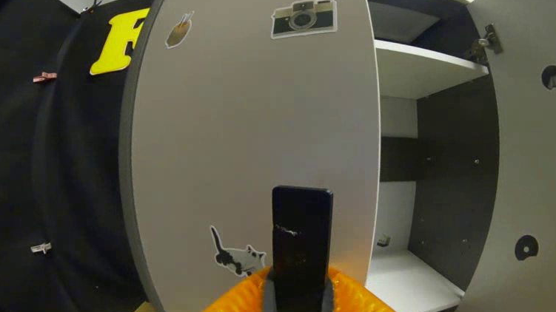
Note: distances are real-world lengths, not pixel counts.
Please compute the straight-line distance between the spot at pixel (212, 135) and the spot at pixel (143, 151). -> 0.060 m.
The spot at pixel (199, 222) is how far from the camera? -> 0.157 m.
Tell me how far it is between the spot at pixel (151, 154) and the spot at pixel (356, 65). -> 0.164 m.
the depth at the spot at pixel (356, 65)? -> 0.146 m.
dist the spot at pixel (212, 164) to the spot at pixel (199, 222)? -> 0.048 m.
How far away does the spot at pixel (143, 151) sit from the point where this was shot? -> 0.160 m.
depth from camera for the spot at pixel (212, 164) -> 0.155 m.
